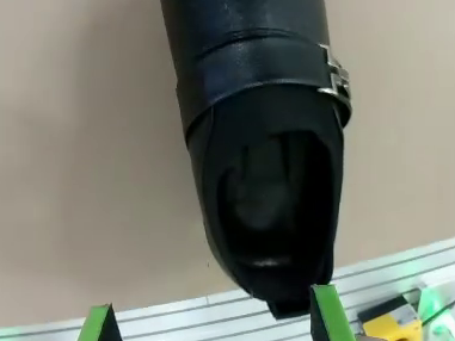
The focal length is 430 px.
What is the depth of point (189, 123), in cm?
18.2
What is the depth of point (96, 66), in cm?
23.5
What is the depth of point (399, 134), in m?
0.28
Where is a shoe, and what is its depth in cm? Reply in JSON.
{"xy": [253, 76], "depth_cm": 16.2}
